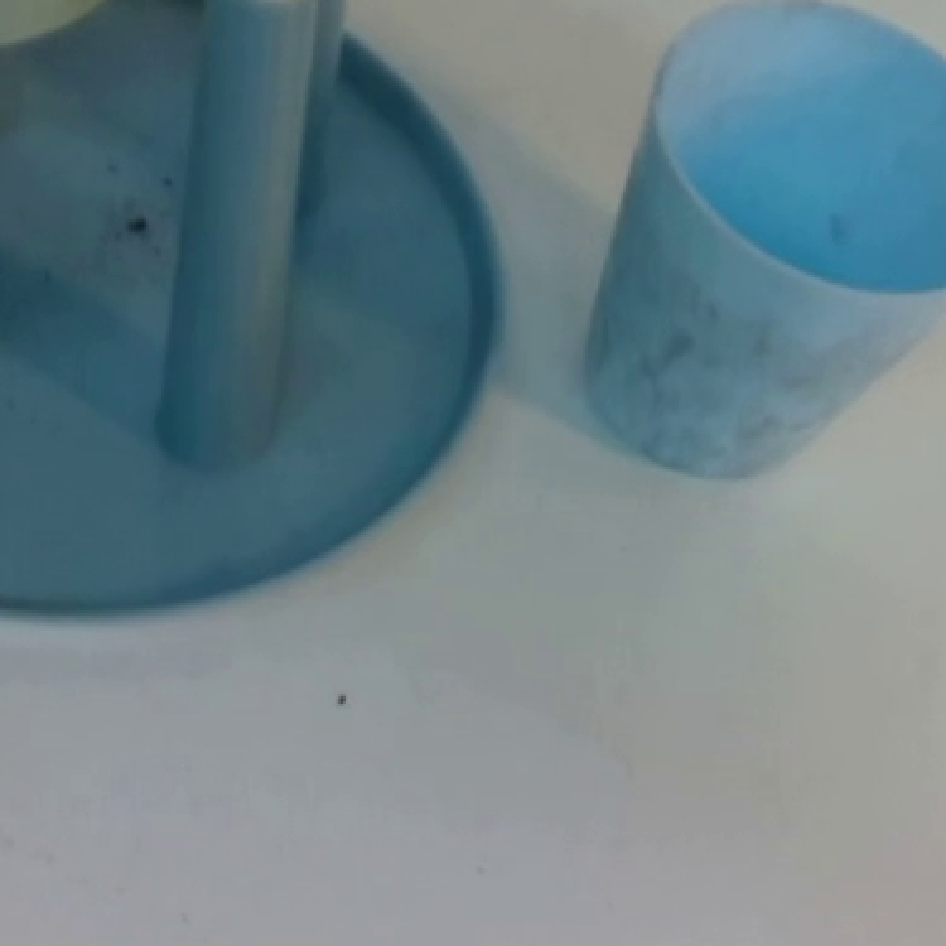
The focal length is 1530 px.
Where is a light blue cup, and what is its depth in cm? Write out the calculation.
Position in the image: (826, 182)
Endpoints: (591, 397), (934, 54)
Apparent size = √((934 - 591)² + (397 - 54)²) = 485 px
Real size ≈ 10.3 cm
Depth = focal length · real size / apparent size = 1530 · 10.3 / 485 = 32.5 cm
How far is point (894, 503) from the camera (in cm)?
36.9
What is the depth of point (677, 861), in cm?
30.8
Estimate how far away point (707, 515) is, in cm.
35.3
